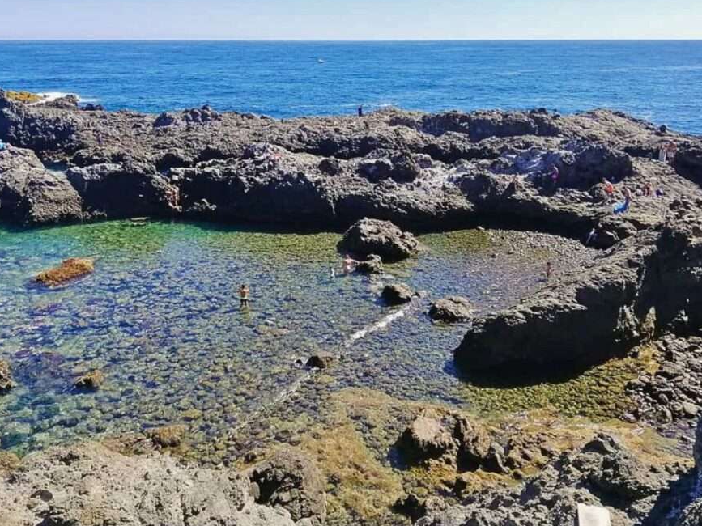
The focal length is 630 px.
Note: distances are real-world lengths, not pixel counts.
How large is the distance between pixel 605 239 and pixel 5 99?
5792 cm

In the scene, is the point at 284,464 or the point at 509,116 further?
the point at 509,116

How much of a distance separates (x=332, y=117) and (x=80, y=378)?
158ft

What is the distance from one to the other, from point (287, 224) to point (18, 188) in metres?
18.5

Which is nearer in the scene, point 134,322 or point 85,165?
point 134,322

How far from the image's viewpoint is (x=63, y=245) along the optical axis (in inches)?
1446

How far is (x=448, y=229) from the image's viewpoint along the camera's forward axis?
3899 centimetres

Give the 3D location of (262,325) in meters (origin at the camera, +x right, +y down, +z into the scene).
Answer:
(-3.67, 2.61, 26.24)

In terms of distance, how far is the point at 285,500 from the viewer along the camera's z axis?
51.1 feet

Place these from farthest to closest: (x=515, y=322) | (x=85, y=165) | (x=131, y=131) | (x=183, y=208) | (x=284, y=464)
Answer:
(x=131, y=131) → (x=85, y=165) → (x=183, y=208) → (x=515, y=322) → (x=284, y=464)

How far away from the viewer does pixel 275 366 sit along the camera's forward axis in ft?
76.2

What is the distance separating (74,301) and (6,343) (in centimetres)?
418

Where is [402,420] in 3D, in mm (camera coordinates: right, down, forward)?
(1623, 4940, 19891)

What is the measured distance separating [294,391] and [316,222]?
19.7 meters

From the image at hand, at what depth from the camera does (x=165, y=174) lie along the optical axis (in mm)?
45265

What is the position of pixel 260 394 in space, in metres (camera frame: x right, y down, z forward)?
(-3.08, 4.46, 21.42)

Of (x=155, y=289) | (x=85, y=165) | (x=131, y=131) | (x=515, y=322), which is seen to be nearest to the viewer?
(x=515, y=322)

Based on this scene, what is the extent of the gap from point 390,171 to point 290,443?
89.9 feet

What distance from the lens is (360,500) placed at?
1638 cm

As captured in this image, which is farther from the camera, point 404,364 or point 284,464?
point 404,364

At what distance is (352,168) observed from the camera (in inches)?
1747

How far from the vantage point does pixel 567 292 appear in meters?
24.0

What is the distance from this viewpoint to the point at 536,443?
61.4 feet
